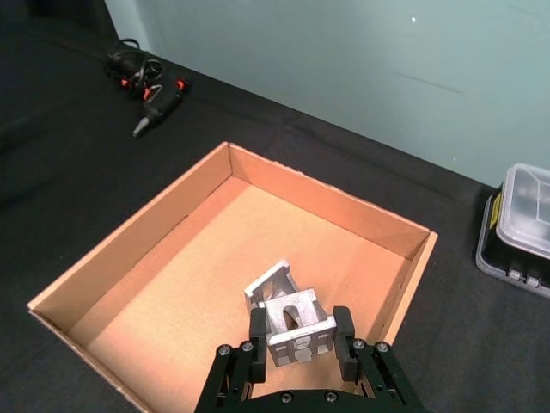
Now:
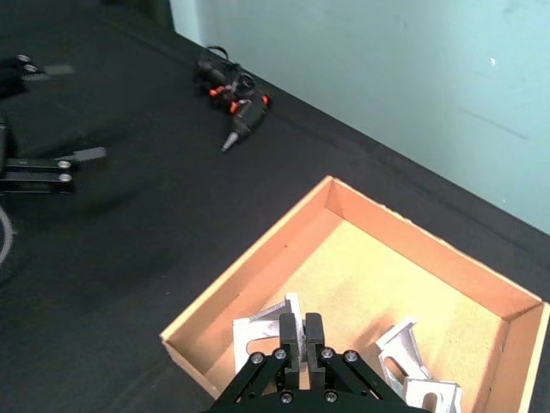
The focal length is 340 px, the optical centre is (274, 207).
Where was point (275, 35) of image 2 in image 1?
[214, 29]
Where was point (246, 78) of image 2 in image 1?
[155, 64]
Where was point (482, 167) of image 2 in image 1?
[426, 128]
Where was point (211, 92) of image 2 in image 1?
[123, 82]
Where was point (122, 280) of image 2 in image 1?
[18, 267]
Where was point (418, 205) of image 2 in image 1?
[329, 162]
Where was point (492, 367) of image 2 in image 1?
[388, 305]
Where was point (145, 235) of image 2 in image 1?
[47, 222]
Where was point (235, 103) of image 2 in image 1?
[147, 90]
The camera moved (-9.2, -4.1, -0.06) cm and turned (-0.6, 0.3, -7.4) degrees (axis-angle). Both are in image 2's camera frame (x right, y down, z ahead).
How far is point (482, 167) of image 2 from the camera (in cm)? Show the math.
In image 1: (426, 128)
Lens distortion: small
Corrected for the turn = (426, 128) rotated by (0.6, -0.3, 7.4) degrees = (433, 145)
Shift in x = 433 - 482 = -49 px
Pixels from centre = 433 - 274 = 159 px
Depth = (focal length * move right - pixels from centre * move ahead) / shift = (340 * (-9.2) - 159 * (-0.06)) / (-49) = (-3128 - (-9.54)) / (-49) = -3118.46 / (-49) = 63.6 cm
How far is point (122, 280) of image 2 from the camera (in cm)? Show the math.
In image 1: (18, 267)
Lens distortion: small
Corrected for the turn = (18, 267) rotated by (0.6, -0.3, 7.4) degrees = (10, 230)
Shift in x = 10 - 122 = -112 px
Pixels from centre = 10 - 274 = -264 px
Depth = (focal length * move right - pixels from centre * move ahead) / shift = (340 * (-9.2) - (-264) * (-0.06)) / (-112) = (-3128 - 15.84) / (-112) = -3143.84 / (-112) = 28.1 cm
